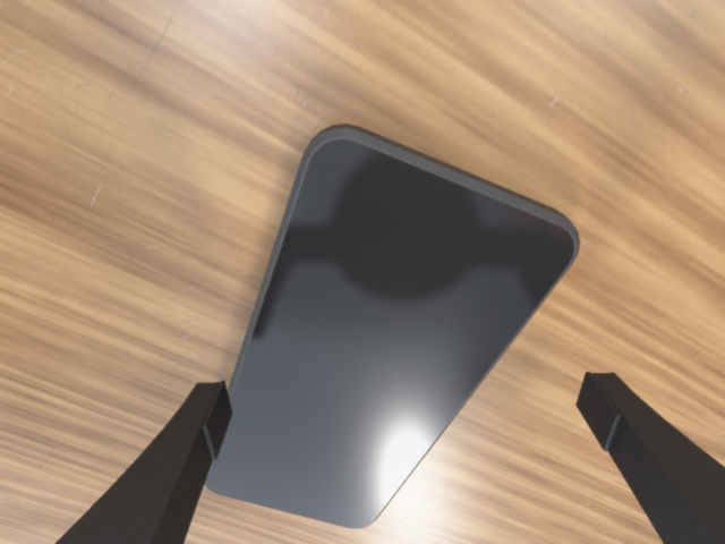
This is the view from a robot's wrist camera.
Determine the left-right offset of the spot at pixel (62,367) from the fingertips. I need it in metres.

left 0.113 m

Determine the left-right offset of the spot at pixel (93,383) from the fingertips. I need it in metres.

left 0.105 m

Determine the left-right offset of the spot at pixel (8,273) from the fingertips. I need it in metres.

left 0.115 m

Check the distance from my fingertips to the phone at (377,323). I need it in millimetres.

approx. 20 mm

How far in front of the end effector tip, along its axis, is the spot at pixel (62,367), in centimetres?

approx. 2.7 cm

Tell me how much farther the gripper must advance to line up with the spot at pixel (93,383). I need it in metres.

approx. 0.027 m

